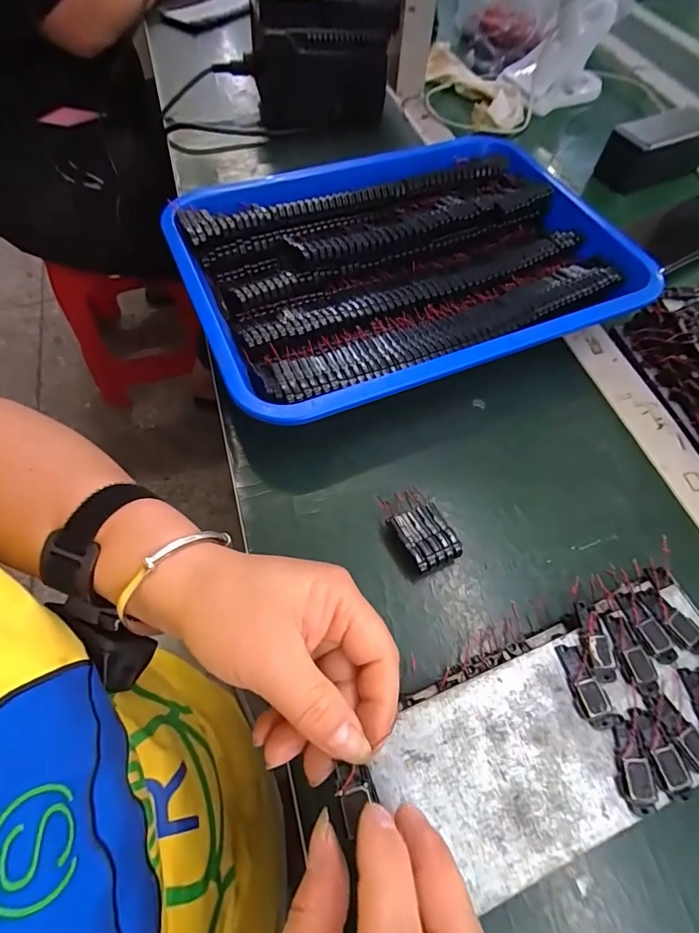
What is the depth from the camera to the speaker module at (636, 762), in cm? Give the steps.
Opposite edges: (619, 720), (645, 814)
Physical span parallel to the image plane ≈ 4.6 cm
Span in the image = sqrt((645 - 619)^2 + (814 - 720)^2) = 98 px
Focal length ≈ 450 px
Depth = focal length * physical span / span in the image = 450 * 4.6 / 98 = 21.1 cm
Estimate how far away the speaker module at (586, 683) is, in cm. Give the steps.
Opposite edges: (558, 645), (606, 727)
Physical span parallel to the image plane ≈ 4.8 cm
Span in the image = sqrt((606 - 558)^2 + (727 - 645)^2) = 95 px
Depth = focal length * physical span / span in the image = 450 * 4.8 / 95 = 22.7 cm
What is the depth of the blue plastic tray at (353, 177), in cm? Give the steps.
Opposite edges: (229, 396), (649, 254)
Physical span parallel to the image plane ≈ 38.0 cm
Span in the image = sqrt((649 - 229)^2 + (396 - 254)^2) = 443 px
Depth = focal length * physical span / span in the image = 450 * 38.0 / 443 = 38.6 cm
